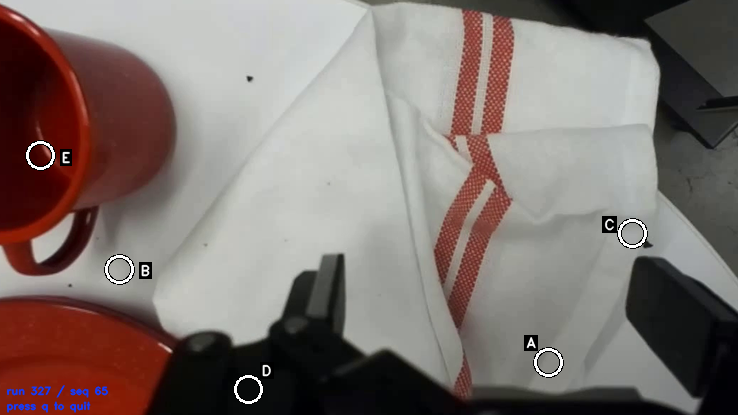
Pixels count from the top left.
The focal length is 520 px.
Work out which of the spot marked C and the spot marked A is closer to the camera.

The spot marked C

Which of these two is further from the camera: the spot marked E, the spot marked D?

The spot marked E

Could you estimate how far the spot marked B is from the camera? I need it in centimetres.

About 29.7 centimeters

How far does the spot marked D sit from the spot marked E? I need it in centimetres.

About 23.7 centimeters

